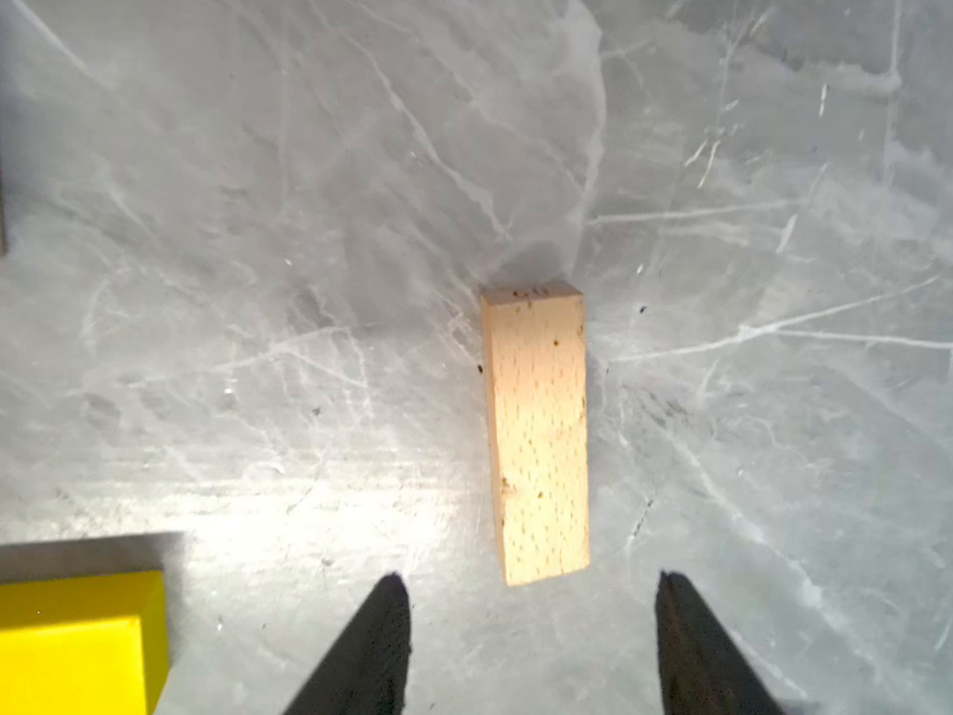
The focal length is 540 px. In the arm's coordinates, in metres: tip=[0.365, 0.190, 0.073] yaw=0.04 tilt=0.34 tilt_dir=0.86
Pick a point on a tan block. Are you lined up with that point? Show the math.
Tan block: pixel (537, 436)
Where the gripper would land: (476, 437)
Error right in the image ≈ 0.014 m
Error up in the image ≈ 0.005 m
Image right, in the arm's axes = (cos(yaw), sin(yaw)) = (cos(0.04), sin(0.04)) = (0.999, 0.040)
Image up, in the arm's axes = (-sin(yaw), cos(yaw)) = (-0.040, 0.999)
Move = error right · image right + error up · image up = 0.014 · (0.999, 0.040) + 0.005 · (-0.040, 0.999) = (0.014, 0.006) m
Target = tip + move = (0.365, 0.190) + (0.014, 0.006) = (0.379, 0.196) m
Distance to move = √(0.014² + 0.006²) = 0.015 m
Lined up (within 0.02 m)? 0.015 < 0.02, so yes
